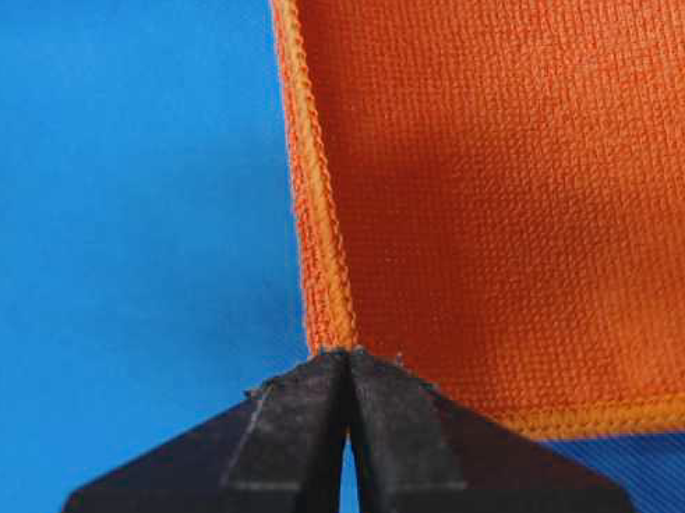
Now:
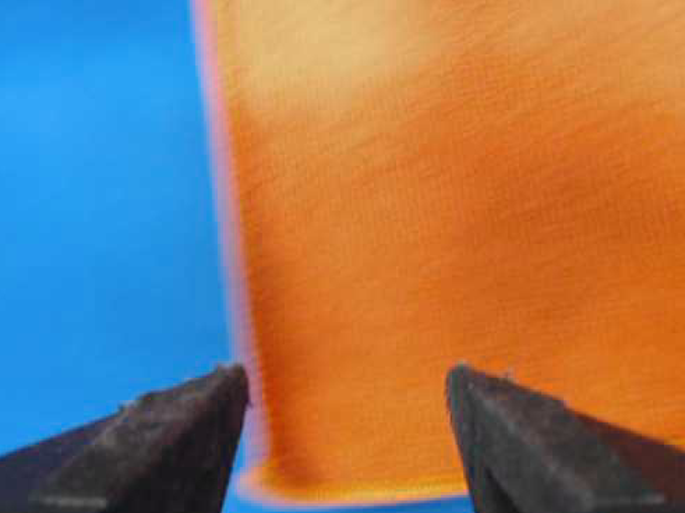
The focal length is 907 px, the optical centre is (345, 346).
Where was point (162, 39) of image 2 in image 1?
out of view
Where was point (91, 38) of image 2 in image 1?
out of view
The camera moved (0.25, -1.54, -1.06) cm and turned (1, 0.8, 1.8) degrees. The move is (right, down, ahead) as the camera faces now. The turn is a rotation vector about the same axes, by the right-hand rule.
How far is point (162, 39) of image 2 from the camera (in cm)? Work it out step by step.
Same point in image 1: out of view, so can't triangulate
Depth by eye ≈ 25.3 cm
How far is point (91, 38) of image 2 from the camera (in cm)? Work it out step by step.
Same point in image 1: out of view, so can't triangulate
Depth by eye ≈ 25.9 cm
